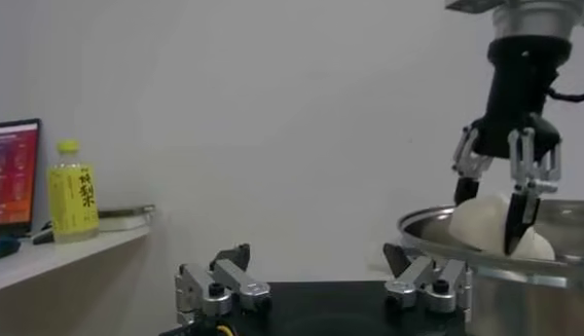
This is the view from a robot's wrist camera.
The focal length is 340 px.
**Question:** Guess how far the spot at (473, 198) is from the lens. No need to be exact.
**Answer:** Approx. 36 centimeters

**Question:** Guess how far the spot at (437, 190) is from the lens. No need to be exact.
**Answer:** Approx. 59 centimeters

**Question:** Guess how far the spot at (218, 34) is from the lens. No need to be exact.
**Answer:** Approx. 64 centimeters

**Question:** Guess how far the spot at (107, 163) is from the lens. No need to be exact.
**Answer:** Approx. 69 centimeters

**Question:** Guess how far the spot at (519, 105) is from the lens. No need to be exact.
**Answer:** Approx. 30 centimeters

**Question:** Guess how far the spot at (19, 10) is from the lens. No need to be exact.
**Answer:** Approx. 70 centimeters

